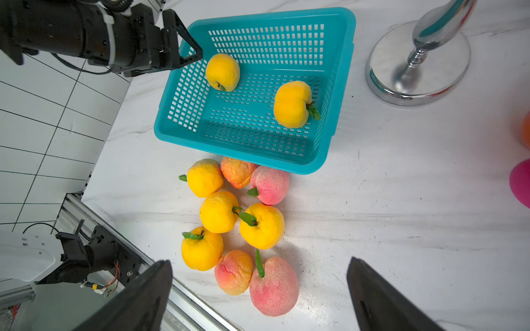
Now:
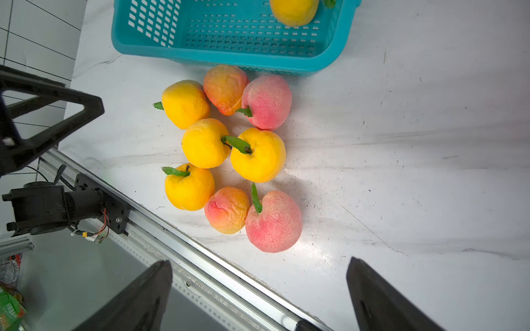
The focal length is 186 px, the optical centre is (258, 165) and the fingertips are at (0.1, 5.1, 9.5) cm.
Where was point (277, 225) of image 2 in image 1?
[277, 291]
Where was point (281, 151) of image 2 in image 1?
[281, 224]
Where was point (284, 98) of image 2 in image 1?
[283, 183]
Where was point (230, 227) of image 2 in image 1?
[236, 289]
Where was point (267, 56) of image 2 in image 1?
[271, 159]
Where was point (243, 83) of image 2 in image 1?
[252, 166]
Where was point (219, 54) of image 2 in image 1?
[236, 153]
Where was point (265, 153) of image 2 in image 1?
[268, 227]
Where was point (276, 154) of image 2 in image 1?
[277, 227]
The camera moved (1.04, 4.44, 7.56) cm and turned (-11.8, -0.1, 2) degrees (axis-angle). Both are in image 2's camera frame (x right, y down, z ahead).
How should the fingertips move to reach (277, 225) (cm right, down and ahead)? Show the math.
In image 1: (277, 291)
Lens distortion: small, but non-square pixels can throw off triangulation
Depth by eye ≈ 23.1 cm
Right of the camera ≈ 2.4 cm
Down from the camera ≈ 7.0 cm
Offset = (right, down, depth) - fingertips = (2.4, 7.0, 23.1) - (0.1, 5.1, 9.5) = (2.3, 1.9, 13.6) cm
If I closed now, would that point be between the fingertips? no
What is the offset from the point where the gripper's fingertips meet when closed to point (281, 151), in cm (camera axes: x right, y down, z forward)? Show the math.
In image 1: (281, 224)
Lens distortion: small, but non-square pixels can throw off triangulation
Depth by eye ≈ 25.5 cm
Right of the camera = (x - centre x) · depth / focal length = (281 - 258) · 25.5 / 186 = 3.2 cm
Down from the camera = (y - centre y) · depth / focal length = (151 - 165) · 25.5 / 186 = -1.9 cm
Offset = (right, down, depth) - fingertips = (3.2, -1.9, 25.5) - (0.1, 5.1, 9.5) = (3.1, -7.0, 16.0) cm
If I closed now, would that point be between the fingertips? no
